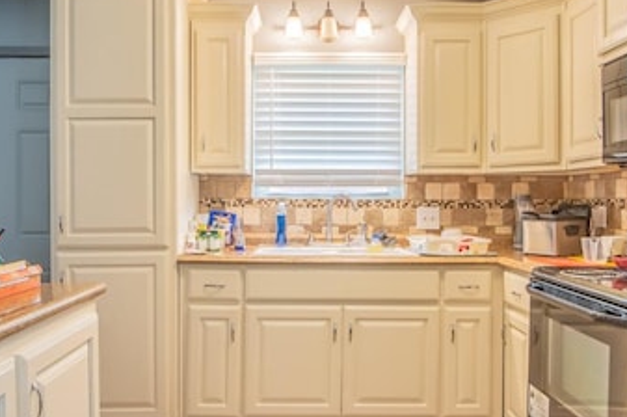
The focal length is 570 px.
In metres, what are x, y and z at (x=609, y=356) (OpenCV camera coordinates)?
(0.90, 0.45, 1.69)

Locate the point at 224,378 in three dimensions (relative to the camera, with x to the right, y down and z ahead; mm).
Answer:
(-429, 822, 2712)

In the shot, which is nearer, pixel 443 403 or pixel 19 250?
pixel 443 403

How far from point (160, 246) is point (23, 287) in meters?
1.19

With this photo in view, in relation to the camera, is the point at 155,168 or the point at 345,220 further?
the point at 345,220

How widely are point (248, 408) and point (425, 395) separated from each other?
856 mm

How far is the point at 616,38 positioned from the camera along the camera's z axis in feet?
7.17

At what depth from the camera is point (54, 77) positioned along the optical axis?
8.80 feet

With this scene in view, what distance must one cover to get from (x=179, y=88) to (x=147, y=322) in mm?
1139

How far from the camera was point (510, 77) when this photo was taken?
2.91 m

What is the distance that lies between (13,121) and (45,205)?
0.51m

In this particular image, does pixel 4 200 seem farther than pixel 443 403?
Yes

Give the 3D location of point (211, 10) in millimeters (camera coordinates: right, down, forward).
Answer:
(-539, -1043, 3026)

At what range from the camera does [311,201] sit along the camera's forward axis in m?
3.33

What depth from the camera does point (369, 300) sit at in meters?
2.71

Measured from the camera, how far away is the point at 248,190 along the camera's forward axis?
131 inches

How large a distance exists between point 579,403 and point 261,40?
8.32ft

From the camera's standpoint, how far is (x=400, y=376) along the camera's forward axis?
2.71 meters

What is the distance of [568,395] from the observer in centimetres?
195

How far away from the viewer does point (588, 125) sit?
2.50 m

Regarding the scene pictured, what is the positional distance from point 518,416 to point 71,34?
8.90 ft
